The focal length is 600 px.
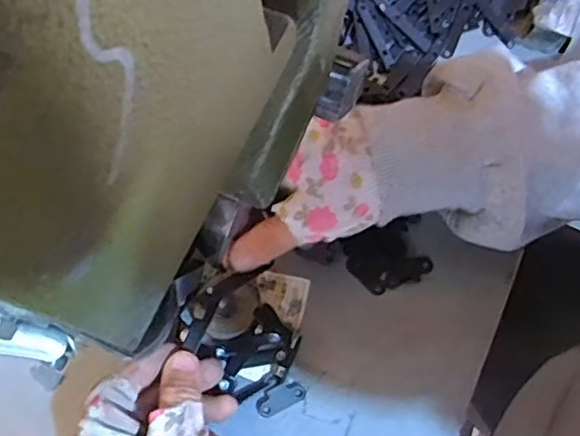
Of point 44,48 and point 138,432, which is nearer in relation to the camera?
point 44,48

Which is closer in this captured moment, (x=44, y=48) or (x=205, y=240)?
(x=44, y=48)

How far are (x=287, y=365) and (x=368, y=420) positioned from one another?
57 mm

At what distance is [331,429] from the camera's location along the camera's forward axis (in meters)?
0.350

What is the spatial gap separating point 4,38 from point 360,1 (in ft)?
1.293

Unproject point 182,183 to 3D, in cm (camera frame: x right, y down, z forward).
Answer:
(-2.2, -0.7, 12.5)

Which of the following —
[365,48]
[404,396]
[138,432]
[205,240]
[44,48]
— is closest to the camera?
[44,48]

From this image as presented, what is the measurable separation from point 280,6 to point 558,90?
0.635 feet

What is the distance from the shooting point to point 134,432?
0.291m

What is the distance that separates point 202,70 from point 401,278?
0.280m

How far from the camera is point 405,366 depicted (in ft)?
1.183

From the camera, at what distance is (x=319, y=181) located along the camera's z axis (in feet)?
0.976

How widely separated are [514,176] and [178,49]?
22.1 centimetres

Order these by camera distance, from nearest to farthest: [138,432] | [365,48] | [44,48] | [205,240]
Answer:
[44,48] < [205,240] < [138,432] < [365,48]

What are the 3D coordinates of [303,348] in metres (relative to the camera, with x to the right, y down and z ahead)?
(0.008, 0.079, 0.368)

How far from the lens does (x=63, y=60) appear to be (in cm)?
8.0

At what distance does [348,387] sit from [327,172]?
140mm

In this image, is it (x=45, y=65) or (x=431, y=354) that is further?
(x=431, y=354)

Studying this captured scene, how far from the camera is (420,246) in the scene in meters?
0.380

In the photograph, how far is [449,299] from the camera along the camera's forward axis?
36.9 cm

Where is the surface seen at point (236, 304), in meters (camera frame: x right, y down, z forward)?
(-0.033, 0.052, 0.366)

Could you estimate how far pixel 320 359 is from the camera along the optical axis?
365mm

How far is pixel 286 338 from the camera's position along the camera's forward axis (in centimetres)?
36.7
